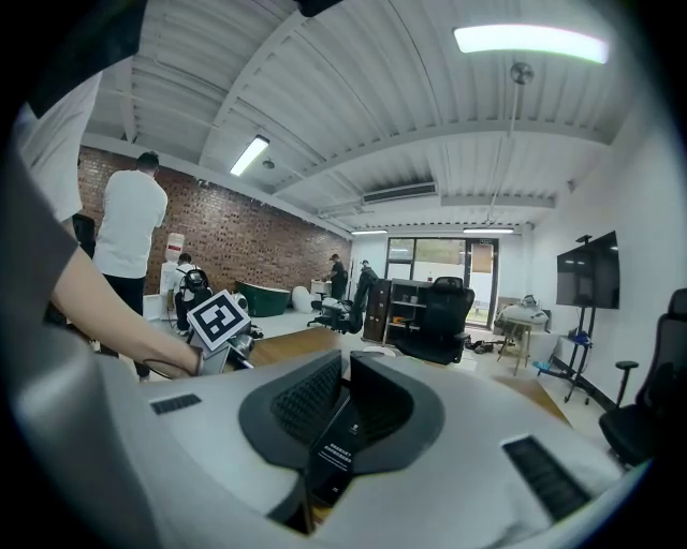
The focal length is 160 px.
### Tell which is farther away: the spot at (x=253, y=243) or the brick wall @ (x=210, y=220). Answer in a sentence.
I think the spot at (x=253, y=243).

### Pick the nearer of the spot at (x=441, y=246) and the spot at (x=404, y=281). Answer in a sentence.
That's the spot at (x=404, y=281).

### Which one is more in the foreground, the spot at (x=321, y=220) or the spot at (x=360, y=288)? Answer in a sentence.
The spot at (x=360, y=288) is closest.

